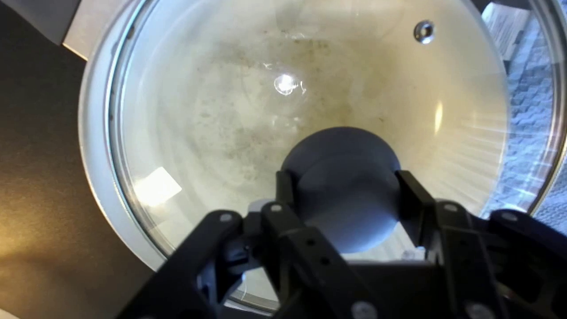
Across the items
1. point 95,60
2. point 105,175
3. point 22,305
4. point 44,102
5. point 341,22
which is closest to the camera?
point 95,60

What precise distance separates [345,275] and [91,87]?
0.566 ft

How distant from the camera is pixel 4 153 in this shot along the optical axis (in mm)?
276

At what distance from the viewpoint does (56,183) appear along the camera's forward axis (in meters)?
0.29

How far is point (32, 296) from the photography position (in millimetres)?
352

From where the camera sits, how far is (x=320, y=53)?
0.25 metres

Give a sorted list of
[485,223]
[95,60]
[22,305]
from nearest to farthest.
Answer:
[485,223]
[95,60]
[22,305]

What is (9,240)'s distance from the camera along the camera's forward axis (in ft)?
1.04

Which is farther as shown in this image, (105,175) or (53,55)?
(53,55)

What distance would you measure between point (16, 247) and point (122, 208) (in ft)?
0.68

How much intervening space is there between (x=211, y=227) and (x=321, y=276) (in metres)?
0.04

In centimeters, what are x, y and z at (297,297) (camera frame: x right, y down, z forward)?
(0.3, 3.6, 8.4)

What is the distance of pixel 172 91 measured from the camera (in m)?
0.24

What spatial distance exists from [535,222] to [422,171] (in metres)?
0.15

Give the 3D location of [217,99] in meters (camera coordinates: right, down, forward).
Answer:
(-0.053, -0.048, 0.257)

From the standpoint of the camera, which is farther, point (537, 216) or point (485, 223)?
point (537, 216)

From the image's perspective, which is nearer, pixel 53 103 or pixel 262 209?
pixel 262 209

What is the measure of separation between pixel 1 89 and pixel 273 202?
0.854ft

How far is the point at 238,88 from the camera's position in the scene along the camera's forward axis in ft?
0.83

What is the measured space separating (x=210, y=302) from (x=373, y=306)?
1.94 inches

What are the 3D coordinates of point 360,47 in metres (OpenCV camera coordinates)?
(0.056, -0.085, 0.243)

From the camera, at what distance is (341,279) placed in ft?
0.26

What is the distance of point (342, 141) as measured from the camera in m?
0.16
